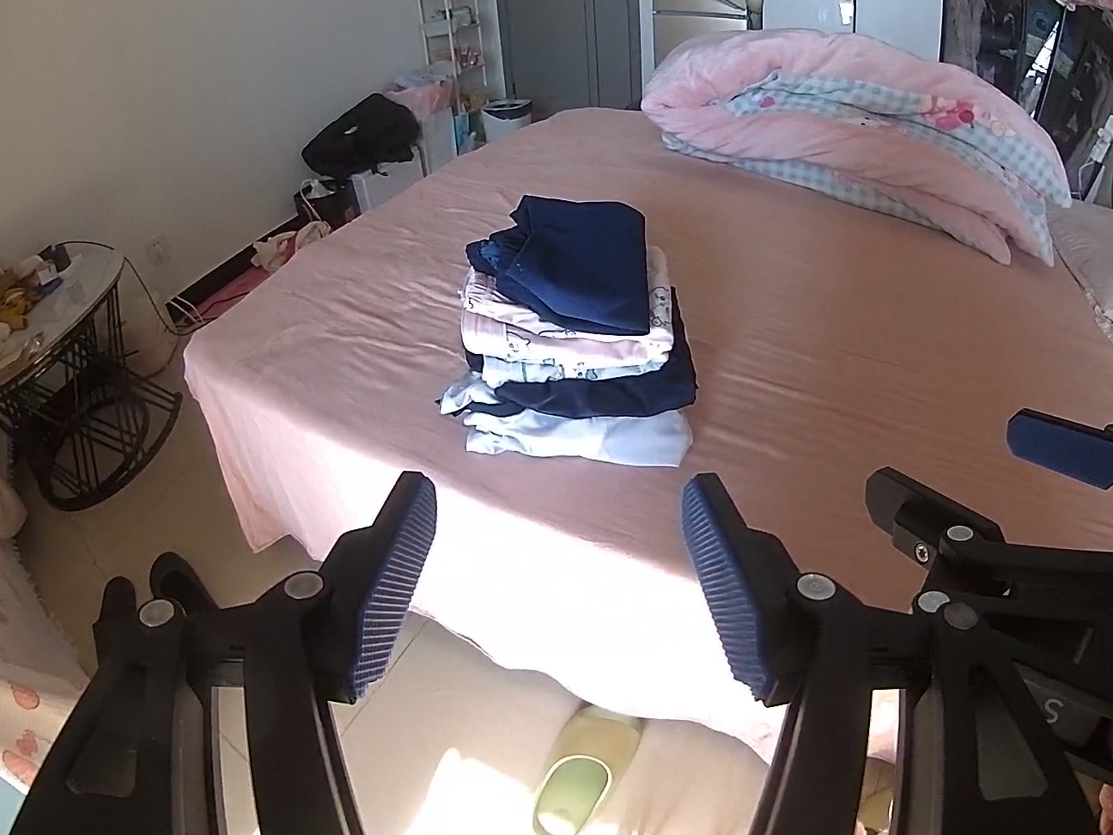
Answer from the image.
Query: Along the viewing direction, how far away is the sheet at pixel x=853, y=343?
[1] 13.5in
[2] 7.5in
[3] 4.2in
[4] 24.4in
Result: [4] 24.4in
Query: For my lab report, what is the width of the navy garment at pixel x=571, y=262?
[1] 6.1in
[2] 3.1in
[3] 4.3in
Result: [1] 6.1in
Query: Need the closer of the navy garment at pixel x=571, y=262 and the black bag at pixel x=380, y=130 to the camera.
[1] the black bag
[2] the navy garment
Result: [2] the navy garment
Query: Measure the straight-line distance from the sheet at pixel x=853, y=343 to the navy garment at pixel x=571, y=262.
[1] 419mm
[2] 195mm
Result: [1] 419mm
